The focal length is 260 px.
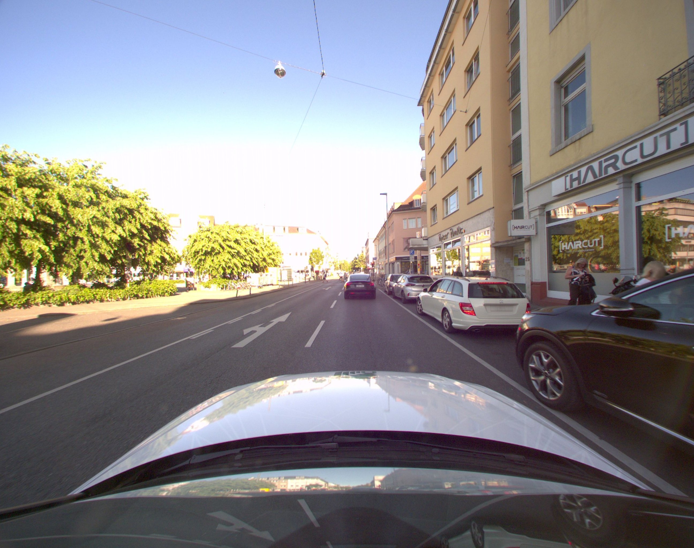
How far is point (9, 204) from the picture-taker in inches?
439

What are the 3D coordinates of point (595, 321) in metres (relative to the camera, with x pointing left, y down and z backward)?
(-2.32, 0.46, -2.47)

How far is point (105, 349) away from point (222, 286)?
66.4 ft

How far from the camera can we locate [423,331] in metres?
6.74

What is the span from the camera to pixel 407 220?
137 feet

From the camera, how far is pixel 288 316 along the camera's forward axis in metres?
9.18

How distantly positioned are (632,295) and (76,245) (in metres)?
20.9

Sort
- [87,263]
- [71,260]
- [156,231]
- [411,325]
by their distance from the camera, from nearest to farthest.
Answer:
[411,325] < [71,260] < [87,263] < [156,231]

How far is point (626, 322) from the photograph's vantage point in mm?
2155

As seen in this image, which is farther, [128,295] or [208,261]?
[208,261]

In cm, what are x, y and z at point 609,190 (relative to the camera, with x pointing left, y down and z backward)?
(-706, -221, -711)

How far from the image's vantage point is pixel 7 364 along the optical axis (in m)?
5.16

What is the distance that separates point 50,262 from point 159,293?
580 cm

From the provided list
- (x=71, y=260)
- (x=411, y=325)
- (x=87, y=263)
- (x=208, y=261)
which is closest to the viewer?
(x=411, y=325)

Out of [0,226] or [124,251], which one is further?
[124,251]

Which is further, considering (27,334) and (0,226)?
(0,226)

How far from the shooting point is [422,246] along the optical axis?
23.8 meters

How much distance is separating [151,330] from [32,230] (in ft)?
34.1

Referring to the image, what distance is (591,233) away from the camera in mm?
9853

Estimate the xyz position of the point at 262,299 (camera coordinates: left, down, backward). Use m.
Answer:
(5.79, 1.73, -16.80)

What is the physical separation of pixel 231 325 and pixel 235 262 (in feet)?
59.7

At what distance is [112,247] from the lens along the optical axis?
14.9 metres

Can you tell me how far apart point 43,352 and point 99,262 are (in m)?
11.8
